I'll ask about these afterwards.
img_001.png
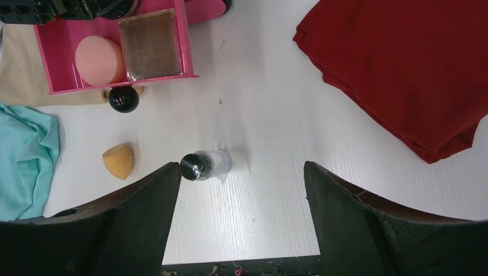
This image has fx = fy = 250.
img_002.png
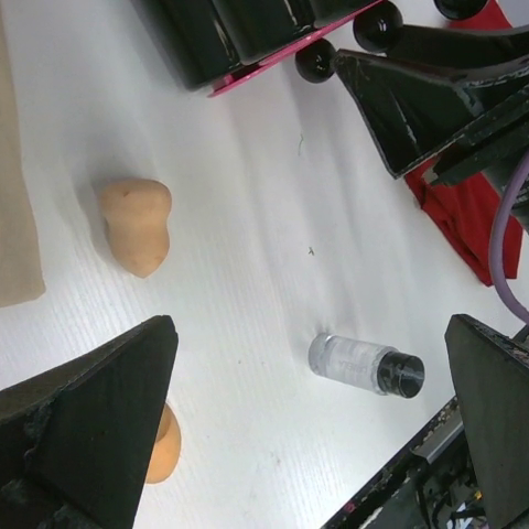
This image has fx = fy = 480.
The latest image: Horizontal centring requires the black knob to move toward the left.
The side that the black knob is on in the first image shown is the left.
